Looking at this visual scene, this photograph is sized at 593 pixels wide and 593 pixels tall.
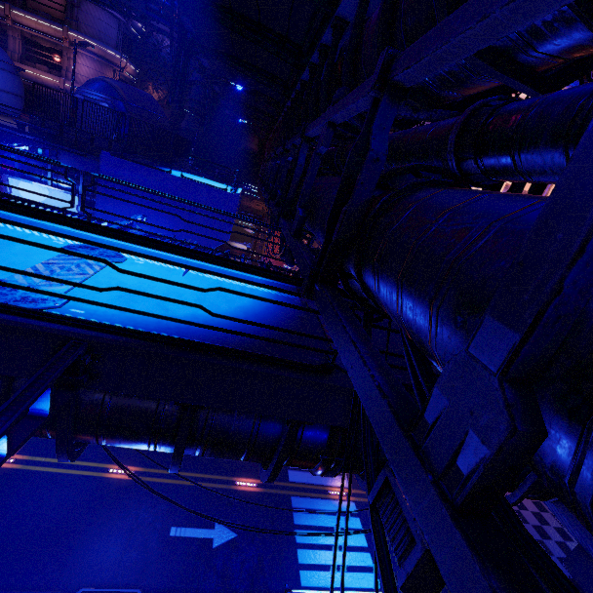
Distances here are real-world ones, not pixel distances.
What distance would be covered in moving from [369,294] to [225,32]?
12207 millimetres

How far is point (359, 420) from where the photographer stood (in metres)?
4.56

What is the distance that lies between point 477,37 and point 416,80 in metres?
0.85

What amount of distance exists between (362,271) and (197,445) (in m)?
3.65

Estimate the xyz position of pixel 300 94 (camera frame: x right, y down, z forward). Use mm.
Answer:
(157, -7373, 11263)

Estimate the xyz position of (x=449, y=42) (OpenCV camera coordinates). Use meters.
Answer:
(0.95, -1.59, 1.93)

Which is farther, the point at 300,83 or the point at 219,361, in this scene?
the point at 300,83

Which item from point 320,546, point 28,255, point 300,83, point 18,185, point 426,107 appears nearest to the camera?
point 426,107

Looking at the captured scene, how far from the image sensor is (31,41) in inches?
1260

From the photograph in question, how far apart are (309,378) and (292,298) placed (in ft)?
10.7

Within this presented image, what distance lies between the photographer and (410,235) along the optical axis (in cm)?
236

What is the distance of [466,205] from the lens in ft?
6.98

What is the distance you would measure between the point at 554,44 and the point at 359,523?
20.1 m

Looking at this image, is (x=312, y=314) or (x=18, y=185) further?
(x=18, y=185)

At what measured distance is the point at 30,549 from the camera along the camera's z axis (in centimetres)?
1180

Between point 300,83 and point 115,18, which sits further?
point 115,18

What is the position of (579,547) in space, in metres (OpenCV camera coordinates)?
(9.29, 8.23, 10.32)

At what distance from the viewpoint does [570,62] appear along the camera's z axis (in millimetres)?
2865

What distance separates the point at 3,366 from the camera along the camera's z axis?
3546 mm

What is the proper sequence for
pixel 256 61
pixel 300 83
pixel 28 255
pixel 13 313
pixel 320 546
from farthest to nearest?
pixel 320 546, pixel 256 61, pixel 300 83, pixel 28 255, pixel 13 313

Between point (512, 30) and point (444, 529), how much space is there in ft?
7.86

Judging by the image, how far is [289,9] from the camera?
308 inches

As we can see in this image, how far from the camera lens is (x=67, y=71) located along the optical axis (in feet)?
108
